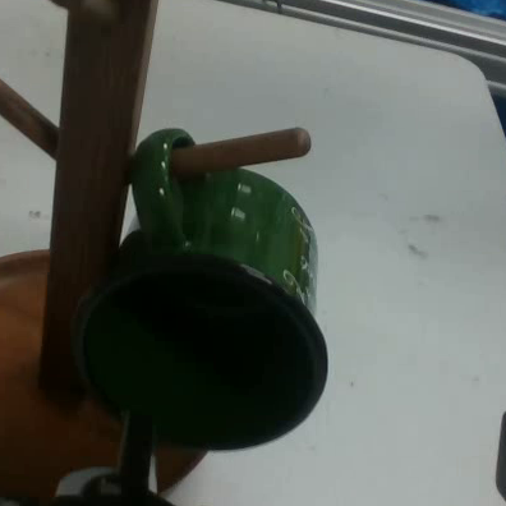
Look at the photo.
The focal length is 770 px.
> Camera distance of the green mug at pixel [206, 332], in mm? Return JSON.
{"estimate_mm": 325}
> Give your best guess for how wide the green mug at pixel [206, 332] is. Measure in mm. Return JSON.
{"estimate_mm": 74}
> If you measured the green mug at pixel [206, 332] with a tape, what would you get along its longest side, in mm? Return JSON.
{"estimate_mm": 108}
